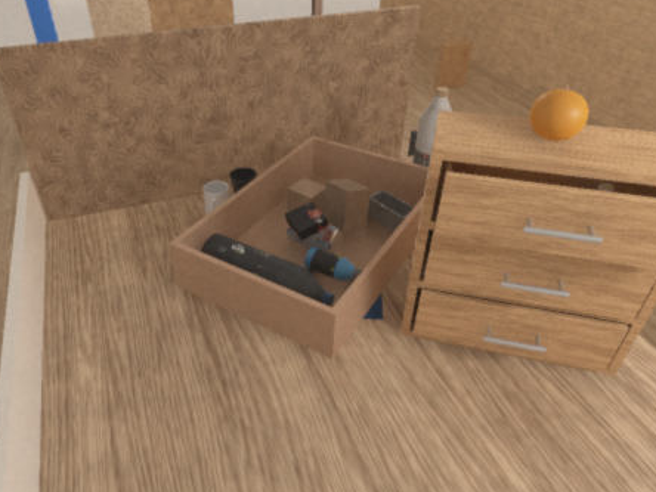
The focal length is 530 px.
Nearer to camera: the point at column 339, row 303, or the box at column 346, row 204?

point at column 339, row 303

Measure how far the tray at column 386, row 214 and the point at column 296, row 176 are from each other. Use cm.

30.4

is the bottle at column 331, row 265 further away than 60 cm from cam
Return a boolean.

true

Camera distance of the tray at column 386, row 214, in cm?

133.2

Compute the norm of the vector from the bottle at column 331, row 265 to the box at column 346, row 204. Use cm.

15.6

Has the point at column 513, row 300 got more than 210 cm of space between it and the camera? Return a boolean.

false

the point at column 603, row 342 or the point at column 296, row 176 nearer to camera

point at column 603, row 342

